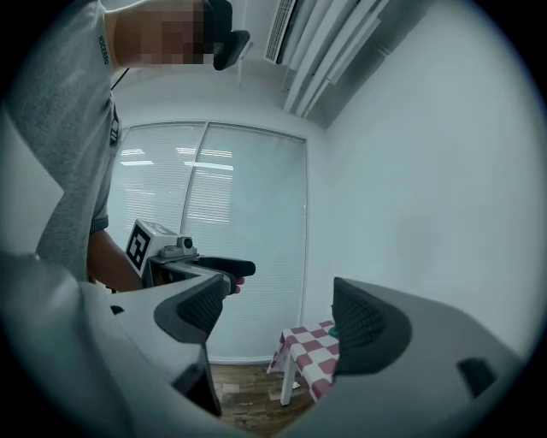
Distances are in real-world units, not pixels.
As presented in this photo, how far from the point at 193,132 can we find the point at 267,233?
1.256 meters

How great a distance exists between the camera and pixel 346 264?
974mm

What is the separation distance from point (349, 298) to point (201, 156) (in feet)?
4.468

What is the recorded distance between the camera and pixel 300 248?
112.5 centimetres

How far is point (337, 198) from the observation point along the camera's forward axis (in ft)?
3.890

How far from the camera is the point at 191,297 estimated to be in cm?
5.2

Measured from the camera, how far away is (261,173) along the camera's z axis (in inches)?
45.05

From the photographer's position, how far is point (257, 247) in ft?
3.435

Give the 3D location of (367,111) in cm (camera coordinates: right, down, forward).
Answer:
(77.8, -87.9, 75.5)

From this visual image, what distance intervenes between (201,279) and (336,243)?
4.116 ft

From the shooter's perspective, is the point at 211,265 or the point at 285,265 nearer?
the point at 211,265

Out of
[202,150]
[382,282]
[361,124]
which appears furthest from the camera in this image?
[202,150]

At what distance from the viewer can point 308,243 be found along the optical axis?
1.129 m

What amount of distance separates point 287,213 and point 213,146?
953mm

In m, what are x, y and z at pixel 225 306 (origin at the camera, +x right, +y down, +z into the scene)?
(-0.410, 0.745, 0.913)

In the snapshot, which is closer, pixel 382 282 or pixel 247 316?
pixel 382 282

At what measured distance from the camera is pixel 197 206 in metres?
0.986

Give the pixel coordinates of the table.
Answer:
[312, 346]
